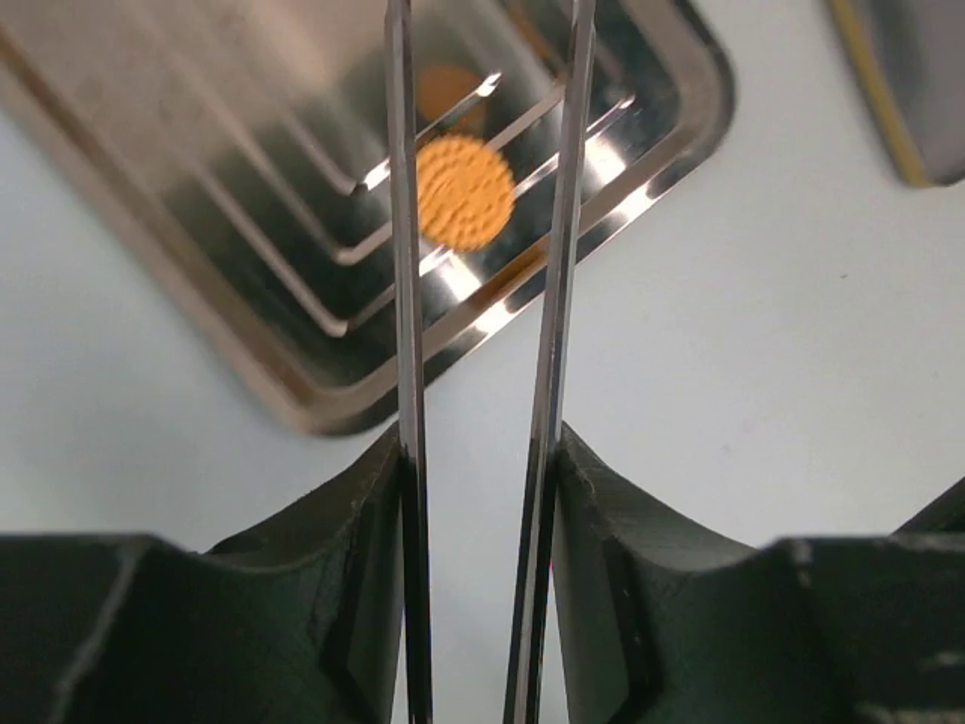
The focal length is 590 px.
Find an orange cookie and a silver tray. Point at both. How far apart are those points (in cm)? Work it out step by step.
Orange cookie: pixel (468, 187), depth ~ 25.3 cm
Silver tray: pixel (219, 124), depth ~ 25.0 cm
Offset across the image ~ 11.0 cm
Depth offset = 25.3 - 25.0 = 0.3 cm
Total distance = sqrt(offset across the image**2 + depth offset**2) = sqrt(11.0**2 + 0.3**2) = 11.0 cm
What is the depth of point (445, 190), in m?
0.252
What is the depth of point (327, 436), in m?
0.260
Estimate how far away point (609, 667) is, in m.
0.073
